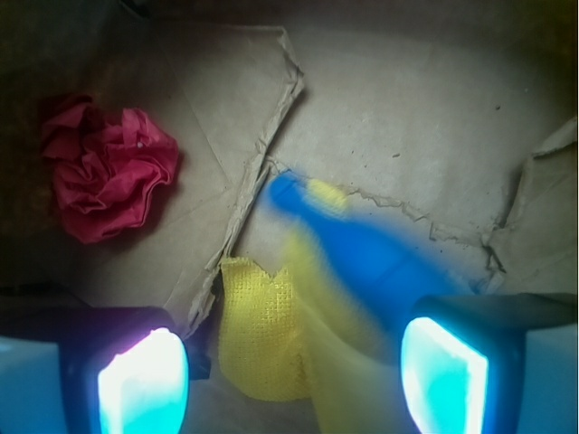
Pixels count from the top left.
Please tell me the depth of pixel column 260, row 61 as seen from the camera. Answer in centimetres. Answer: about 14.2 cm
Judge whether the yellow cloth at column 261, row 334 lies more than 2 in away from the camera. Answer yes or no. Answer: yes
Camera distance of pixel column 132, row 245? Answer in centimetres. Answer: about 14.5 cm
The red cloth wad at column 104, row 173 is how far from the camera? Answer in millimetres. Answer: about 124 mm
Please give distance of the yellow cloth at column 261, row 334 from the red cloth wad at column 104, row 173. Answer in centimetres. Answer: about 9.4 cm
